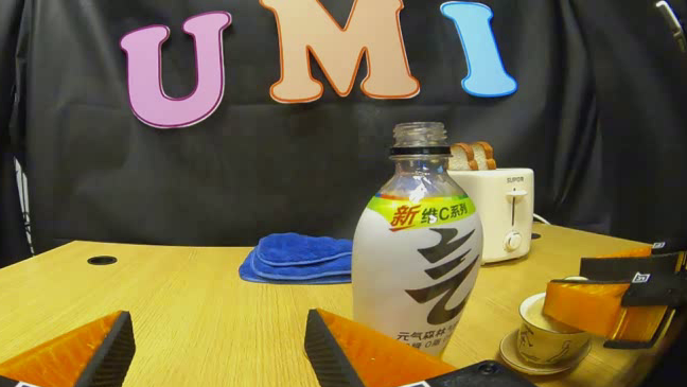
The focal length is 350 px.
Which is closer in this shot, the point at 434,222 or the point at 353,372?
the point at 353,372

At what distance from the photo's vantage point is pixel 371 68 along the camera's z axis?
71.5 centimetres

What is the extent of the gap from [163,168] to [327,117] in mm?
378

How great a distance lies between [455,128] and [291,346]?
67.8 cm

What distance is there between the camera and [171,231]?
2.173 ft

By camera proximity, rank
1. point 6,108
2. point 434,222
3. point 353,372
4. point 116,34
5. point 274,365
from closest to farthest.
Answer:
point 353,372, point 434,222, point 274,365, point 6,108, point 116,34

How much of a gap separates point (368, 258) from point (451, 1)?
0.91 metres

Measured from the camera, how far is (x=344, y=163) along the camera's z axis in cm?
72.5

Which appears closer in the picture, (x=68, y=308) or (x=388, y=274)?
(x=388, y=274)

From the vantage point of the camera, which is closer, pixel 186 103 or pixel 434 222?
pixel 434 222

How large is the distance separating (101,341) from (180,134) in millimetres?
655

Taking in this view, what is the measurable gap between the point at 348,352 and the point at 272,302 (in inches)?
10.94

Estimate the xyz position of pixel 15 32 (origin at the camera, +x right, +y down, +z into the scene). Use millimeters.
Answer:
(-755, -456, 436)

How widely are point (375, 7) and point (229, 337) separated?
2.650ft

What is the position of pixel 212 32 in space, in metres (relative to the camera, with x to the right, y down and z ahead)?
(-0.270, -0.415, 0.641)

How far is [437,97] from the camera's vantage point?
76.2 cm

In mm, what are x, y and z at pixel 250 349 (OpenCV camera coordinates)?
(-68, 155, 259)

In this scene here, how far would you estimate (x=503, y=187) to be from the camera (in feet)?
1.58

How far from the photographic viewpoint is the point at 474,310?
0.34 meters

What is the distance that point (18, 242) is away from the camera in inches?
18.89

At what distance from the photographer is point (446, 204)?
0.458 feet

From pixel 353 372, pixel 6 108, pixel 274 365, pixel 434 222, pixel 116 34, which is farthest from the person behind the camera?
pixel 116 34

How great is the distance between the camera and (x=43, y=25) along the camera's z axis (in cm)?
47.7
